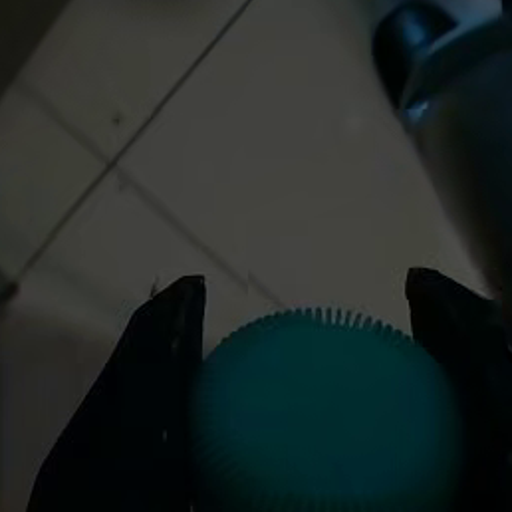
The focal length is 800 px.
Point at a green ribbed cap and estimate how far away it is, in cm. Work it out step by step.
Position in the image: (324, 423)
Opposite edges: (194, 464), (460, 458)
Size in the image = √((460 - 194)² + (464 - 458)²) = 266 px
True size ≈ 2.6 cm
Distance from the camera = focal length × true size / size in the image = 800 × 2.6 / 266 = 7.8 cm
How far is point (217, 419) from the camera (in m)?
0.080
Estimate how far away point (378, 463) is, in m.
0.075
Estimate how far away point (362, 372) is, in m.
0.084
